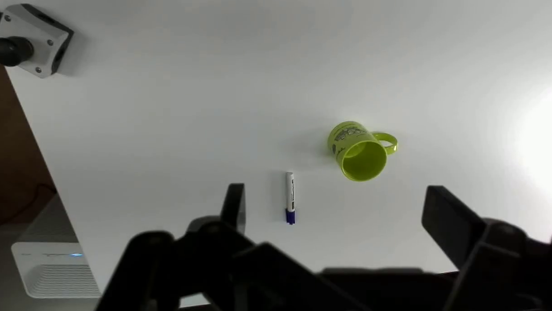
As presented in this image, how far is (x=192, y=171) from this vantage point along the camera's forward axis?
0.674m

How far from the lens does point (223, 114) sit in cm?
62.8

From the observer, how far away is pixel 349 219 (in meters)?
0.788

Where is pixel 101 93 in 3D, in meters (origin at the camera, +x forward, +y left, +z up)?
(0.580, 0.305, 0.108)

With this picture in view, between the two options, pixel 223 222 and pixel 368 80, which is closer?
pixel 223 222

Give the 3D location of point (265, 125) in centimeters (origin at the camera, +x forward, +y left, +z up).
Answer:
(64.8, 2.1, 5.9)

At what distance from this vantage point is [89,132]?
610 mm

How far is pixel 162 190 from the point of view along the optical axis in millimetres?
685

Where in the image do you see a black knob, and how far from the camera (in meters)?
(26, 45), 0.483 meters

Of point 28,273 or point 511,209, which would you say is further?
point 28,273

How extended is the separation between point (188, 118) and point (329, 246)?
1.511 feet

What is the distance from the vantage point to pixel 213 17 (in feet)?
1.799

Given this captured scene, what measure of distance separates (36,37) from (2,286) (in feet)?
4.666

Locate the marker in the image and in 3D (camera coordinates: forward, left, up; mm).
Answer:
(291, 197), at (722, -33, -91)

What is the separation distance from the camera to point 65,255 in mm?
1062

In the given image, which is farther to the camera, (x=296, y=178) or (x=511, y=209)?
(x=511, y=209)

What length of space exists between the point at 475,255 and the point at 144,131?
0.614 meters

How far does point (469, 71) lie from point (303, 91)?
32.8 centimetres

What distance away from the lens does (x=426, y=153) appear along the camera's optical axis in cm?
72.6
